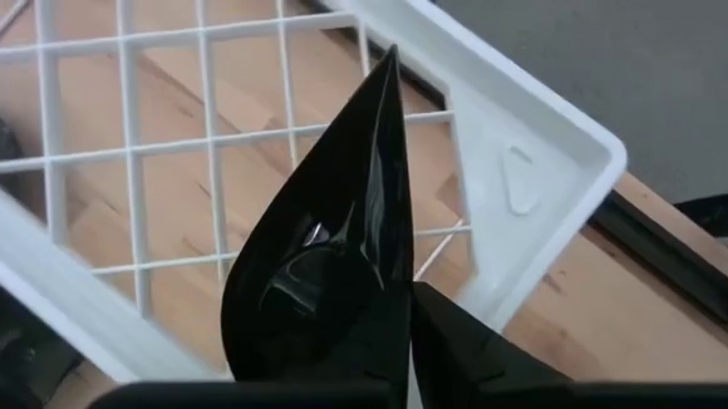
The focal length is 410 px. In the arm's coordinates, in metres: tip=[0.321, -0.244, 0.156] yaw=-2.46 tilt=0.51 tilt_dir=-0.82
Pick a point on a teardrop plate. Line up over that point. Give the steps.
Teardrop plate: pixel (333, 262)
Spot straight below the gripper: (395, 292)
Gap right in the image ≈ -0.020 m
Gap up in the image ≈ 0.009 m
Image right, in the arm's axes = (cos(yaw), sin(yaw)) = (cos(-2.46), sin(-2.46)) = (-0.777, -0.630)
Image up, in the arm's axes = (-sin(yaw), cos(yaw)) = (0.630, -0.777)
Move = gap right × image right + gap up × image up = -0.020 × (-0.777, -0.630) + 0.009 × (0.630, -0.777) = (0.021, 0.006) m
Target = tip + move = (0.321, -0.244) + (0.021, 0.006) = (0.342, -0.238) m
Length of the move = √(0.021² + 0.006²) = 0.022 m
Already lined up (within 0.02 m)? 0.022 ≥ 0.02, so no
